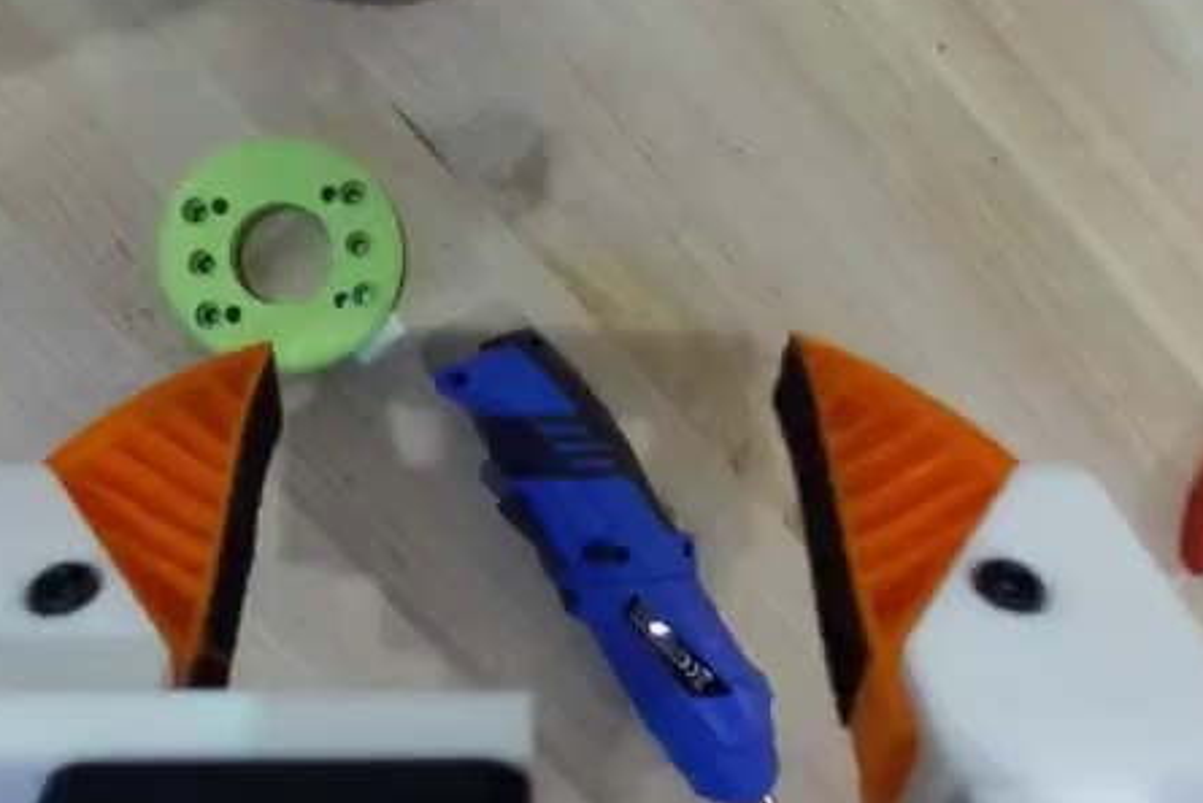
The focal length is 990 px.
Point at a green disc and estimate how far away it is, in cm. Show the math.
Pixel: (263, 177)
Edges: (166, 218), (399, 287)
Size in pixels = √((399 - 166)² + (287 - 218)²) = 243 px
Actual size ≈ 8.8 cm
Depth = focal length · actual size / size in pixels = 990 · 8.8 / 243 = 35.9 cm
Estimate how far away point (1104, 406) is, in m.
0.436
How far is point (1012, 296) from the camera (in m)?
0.431
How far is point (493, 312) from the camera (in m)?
0.397
